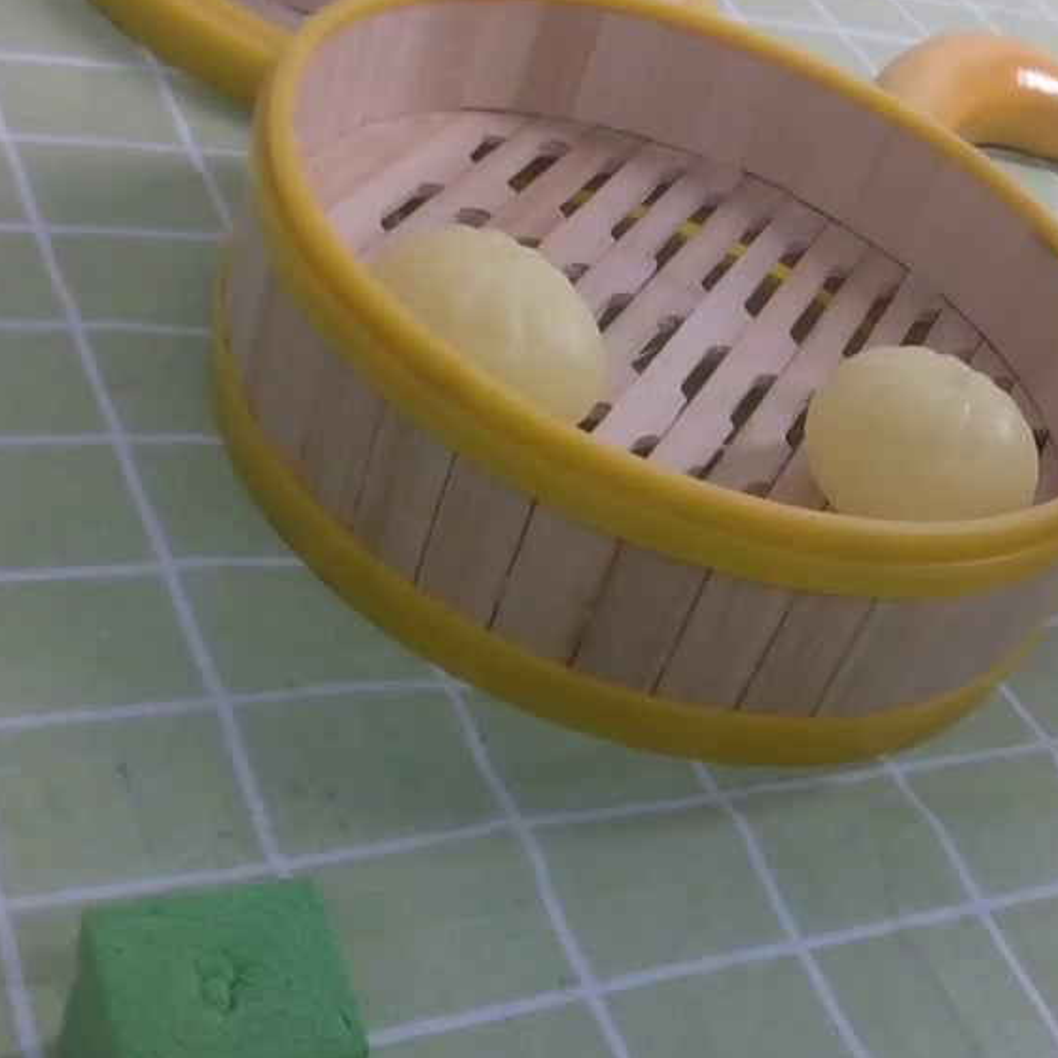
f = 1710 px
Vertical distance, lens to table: 25.0 cm
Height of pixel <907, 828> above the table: 0.0 cm
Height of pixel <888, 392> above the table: 5.9 cm
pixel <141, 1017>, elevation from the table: 3.3 cm
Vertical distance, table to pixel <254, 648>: 0.0 cm
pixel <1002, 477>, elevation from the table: 5.7 cm
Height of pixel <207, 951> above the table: 3.3 cm
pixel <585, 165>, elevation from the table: 2.7 cm
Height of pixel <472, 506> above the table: 4.1 cm
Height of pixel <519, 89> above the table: 3.5 cm
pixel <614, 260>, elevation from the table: 2.7 cm
